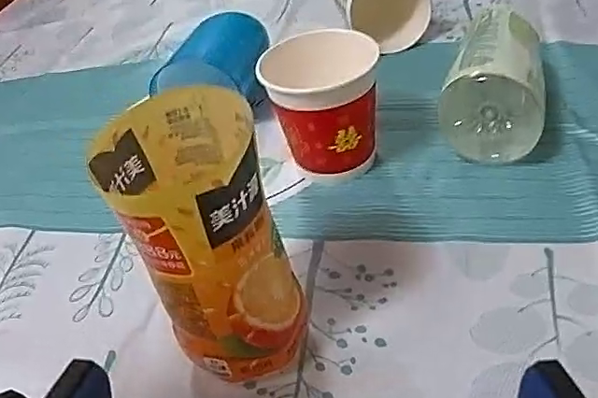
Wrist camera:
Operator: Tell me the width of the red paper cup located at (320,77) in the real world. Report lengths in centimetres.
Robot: 5.8 centimeters
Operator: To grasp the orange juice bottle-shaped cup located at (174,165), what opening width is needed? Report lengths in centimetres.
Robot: 5.0 centimeters
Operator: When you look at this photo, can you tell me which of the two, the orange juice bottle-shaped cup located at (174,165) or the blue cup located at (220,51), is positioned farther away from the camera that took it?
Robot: the blue cup
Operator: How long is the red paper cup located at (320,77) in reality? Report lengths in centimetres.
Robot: 8.9 centimeters
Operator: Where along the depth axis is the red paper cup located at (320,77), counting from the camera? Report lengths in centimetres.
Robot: 32.1 centimeters
